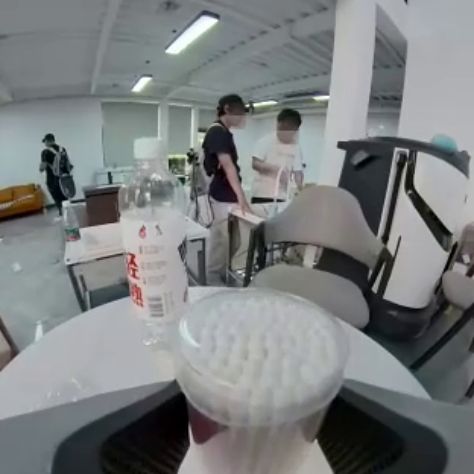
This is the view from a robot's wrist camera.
Operator: Width across the bottle @ <152, 195>, please.
Robot: 0.055 m
Operator: Can you tell how far the bottle @ <152, 195> is from the camera?
Robot: 0.183 m
